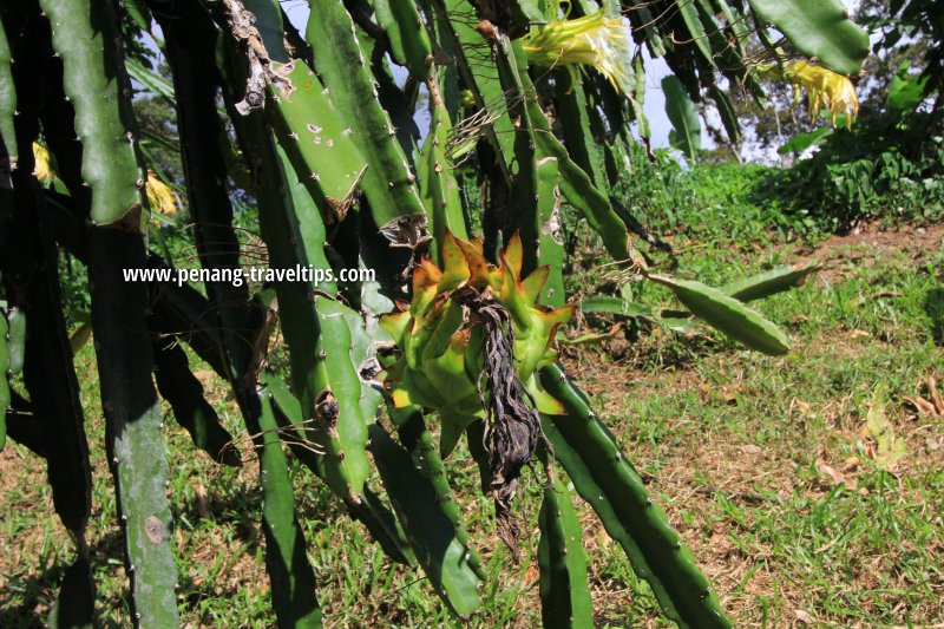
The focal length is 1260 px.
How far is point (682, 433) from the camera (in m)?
2.275
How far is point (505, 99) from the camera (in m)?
1.496
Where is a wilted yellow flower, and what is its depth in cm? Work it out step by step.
Location: (818, 87)
Edge pixels: (760, 66), (858, 107)
Apparent size = √((858 - 760)² + (107 - 66)²) = 106 px
True size ≈ 17.2 cm
Depth = focal length · true size / apparent size = 1260 · 17.2 / 106 = 204.5 cm
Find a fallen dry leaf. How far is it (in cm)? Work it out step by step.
Location: (882, 434)
Edge pixels: (876, 387), (892, 472)
Apparent size = √((892 - 876)² + (472 - 387)²) = 86 px
True size ≈ 14.8 cm
Depth = focal length · true size / apparent size = 1260 · 14.8 / 86 = 216.8 cm
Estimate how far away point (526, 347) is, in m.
1.329
